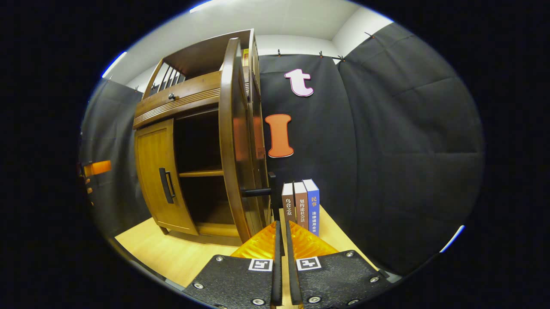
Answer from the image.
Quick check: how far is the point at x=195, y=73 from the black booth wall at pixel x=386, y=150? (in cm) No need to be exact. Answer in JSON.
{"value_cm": 147}

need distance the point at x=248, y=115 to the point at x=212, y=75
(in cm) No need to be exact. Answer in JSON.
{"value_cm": 23}

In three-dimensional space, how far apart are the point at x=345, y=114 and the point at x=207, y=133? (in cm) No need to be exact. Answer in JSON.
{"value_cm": 95}

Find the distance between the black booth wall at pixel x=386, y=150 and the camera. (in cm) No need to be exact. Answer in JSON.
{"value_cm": 62}

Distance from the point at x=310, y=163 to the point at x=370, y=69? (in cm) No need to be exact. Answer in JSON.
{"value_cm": 91}

